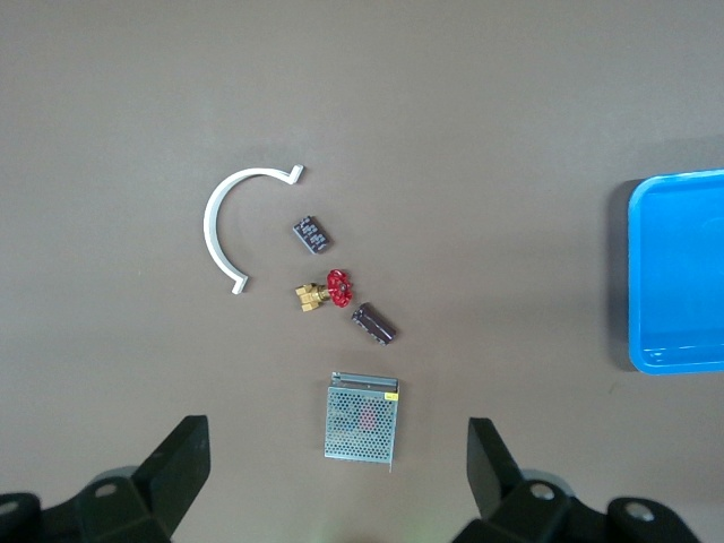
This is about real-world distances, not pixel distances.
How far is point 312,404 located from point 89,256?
398 mm

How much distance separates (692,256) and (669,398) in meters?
0.206

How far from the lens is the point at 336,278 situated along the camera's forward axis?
58.4 cm

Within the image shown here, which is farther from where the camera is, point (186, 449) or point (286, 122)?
point (286, 122)

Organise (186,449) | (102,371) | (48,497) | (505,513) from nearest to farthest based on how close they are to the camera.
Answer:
(505,513), (186,449), (102,371), (48,497)

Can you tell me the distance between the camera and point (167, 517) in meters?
0.124

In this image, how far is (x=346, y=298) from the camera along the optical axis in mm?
593

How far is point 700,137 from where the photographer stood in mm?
560

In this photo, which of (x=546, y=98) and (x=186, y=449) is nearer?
(x=186, y=449)

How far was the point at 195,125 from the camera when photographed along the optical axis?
1.976 feet

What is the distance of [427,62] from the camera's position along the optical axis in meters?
0.568

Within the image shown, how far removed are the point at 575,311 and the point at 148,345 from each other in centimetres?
62.8

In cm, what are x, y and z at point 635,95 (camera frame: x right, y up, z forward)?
(34.6, 23.2, 55.7)

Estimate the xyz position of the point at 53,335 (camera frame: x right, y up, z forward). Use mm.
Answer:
(-482, -91, 672)

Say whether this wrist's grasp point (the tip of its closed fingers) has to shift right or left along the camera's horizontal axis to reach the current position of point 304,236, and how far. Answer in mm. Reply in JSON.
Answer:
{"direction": "left", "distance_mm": 72}

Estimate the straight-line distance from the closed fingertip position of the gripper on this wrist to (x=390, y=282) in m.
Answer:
0.462

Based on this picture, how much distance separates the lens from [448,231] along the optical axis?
60.3cm

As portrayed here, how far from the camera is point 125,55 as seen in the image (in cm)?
59.3

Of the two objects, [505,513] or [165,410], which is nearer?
[505,513]

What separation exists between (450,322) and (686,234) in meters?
0.332

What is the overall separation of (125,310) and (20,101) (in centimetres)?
32.5

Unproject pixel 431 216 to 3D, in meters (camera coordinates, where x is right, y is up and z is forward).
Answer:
(0.090, 0.082, 0.601)

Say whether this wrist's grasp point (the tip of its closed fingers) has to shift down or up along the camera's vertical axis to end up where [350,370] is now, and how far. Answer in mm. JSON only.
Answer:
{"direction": "down", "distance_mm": 77}

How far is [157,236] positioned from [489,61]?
516 millimetres

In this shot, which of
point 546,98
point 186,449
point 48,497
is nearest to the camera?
point 186,449

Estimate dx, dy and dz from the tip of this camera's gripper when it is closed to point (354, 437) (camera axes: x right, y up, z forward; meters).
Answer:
(-0.005, -0.167, 0.459)

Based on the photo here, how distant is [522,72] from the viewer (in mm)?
562
